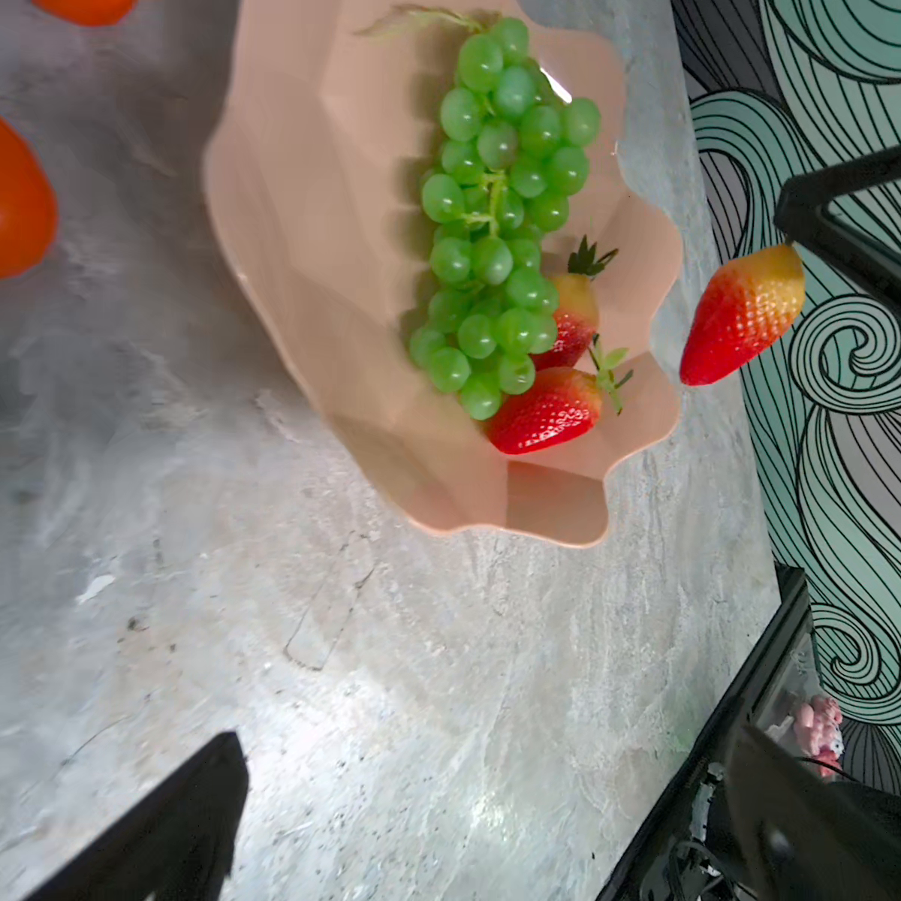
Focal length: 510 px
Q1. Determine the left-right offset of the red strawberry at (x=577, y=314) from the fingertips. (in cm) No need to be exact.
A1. 5 centimetres right to line up with the red strawberry at (x=577, y=314).

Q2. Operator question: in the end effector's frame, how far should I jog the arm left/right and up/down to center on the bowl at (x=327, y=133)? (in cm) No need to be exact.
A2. The in-plane displacement from the gripper axis to the bowl at (x=327, y=133) amounts to 6 centimetres left and 11 centimetres up.

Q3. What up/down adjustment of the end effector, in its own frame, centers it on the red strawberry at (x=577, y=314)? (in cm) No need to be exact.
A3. The TCP, moving up or down in the gripper's frame to center on the red strawberry at (x=577, y=314), needs to go 3 centimetres up.

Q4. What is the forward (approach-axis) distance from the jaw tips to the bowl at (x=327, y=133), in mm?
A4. Looks like 171 millimetres.

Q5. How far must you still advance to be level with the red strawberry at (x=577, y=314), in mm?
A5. It's 202 millimetres.

